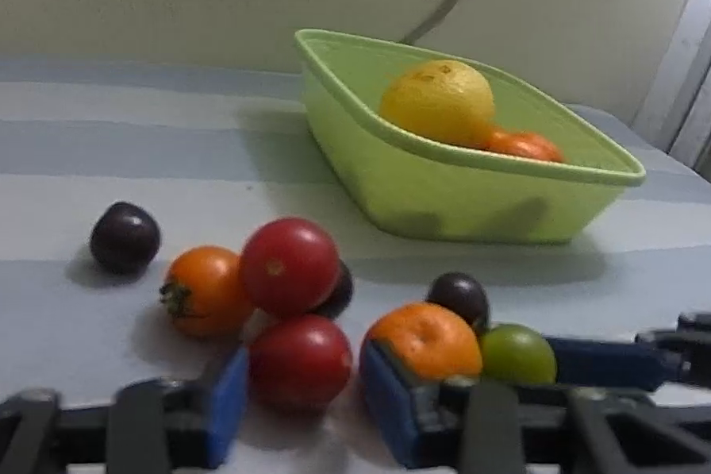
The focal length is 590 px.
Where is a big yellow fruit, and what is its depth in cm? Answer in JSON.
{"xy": [440, 100], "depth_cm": 29.2}
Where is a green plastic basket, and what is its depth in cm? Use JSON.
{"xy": [413, 186], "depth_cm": 24.6}
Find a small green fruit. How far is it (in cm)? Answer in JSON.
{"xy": [519, 354], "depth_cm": 17.9}
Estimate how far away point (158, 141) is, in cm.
29.2
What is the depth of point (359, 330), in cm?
20.7
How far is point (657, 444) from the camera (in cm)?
7.6
